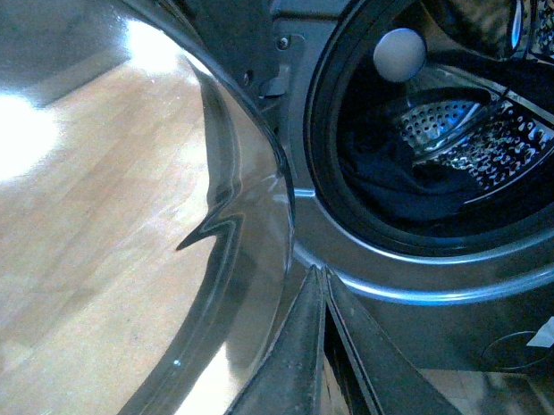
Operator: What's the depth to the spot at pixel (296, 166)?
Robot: 16.7 in
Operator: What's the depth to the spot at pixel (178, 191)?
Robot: 8.3 in
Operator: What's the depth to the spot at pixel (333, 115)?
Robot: 15.3 in
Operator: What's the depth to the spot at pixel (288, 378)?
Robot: 2.4 in
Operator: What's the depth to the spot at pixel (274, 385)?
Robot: 2.3 in
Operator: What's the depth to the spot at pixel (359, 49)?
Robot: 13.7 in
